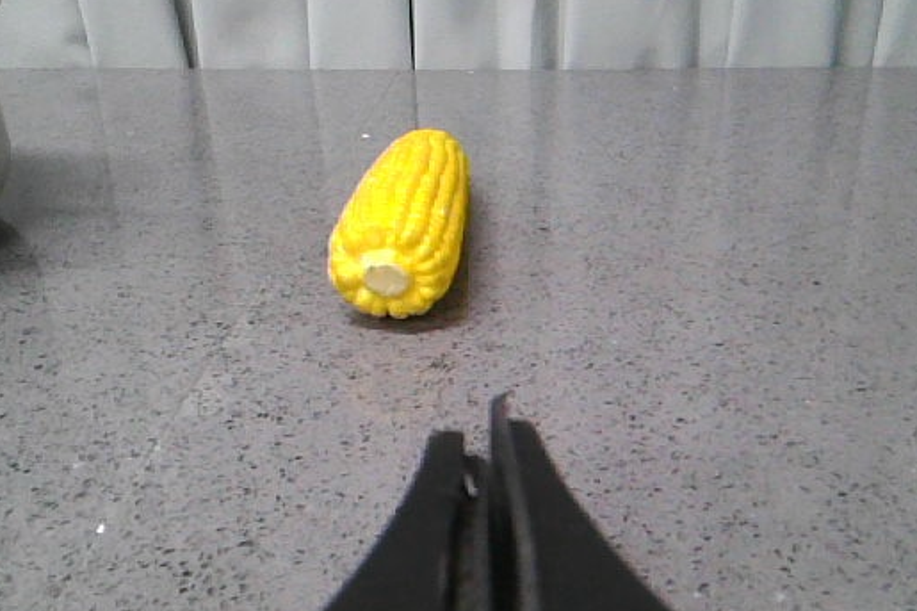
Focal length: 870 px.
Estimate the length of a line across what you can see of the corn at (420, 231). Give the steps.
Physical size ~ 5.3 cm
Opposite edges: (351, 196), (464, 253)
Apparent size = sqrt((464 - 351)**2 + (253 - 196)**2) = 127 px
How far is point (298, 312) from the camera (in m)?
0.36
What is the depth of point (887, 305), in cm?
35.3
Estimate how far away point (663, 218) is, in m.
0.44
